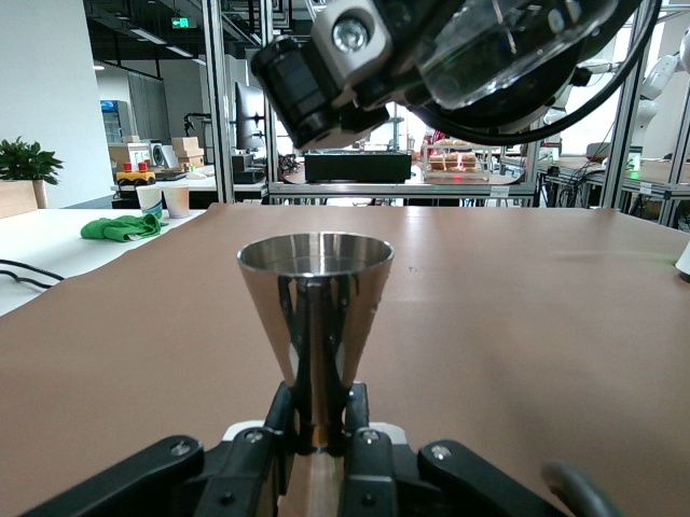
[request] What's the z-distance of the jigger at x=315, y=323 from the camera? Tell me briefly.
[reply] The jigger at x=315, y=323 has a depth from the camera of 109 mm.
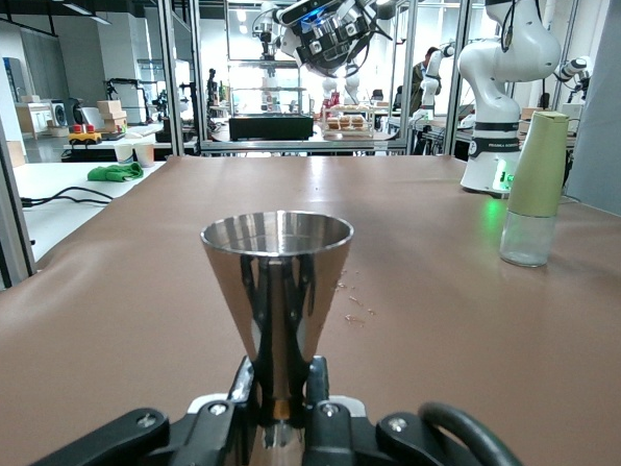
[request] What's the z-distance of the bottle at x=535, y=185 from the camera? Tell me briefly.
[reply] The bottle at x=535, y=185 has a depth from the camera of 605 mm.
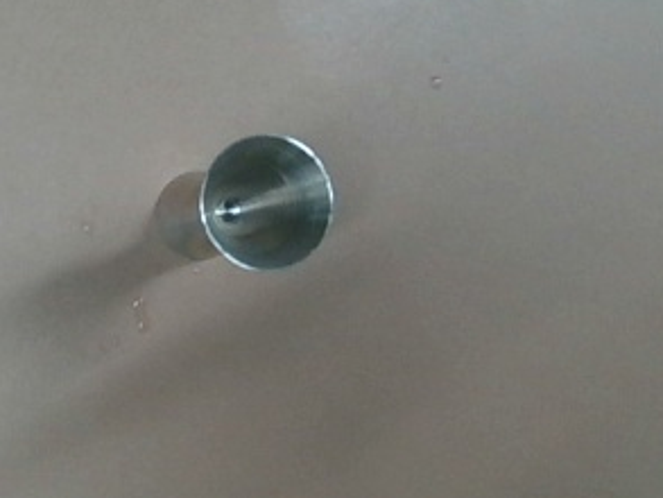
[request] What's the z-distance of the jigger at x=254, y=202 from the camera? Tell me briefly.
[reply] The jigger at x=254, y=202 has a depth from the camera of 315 mm.
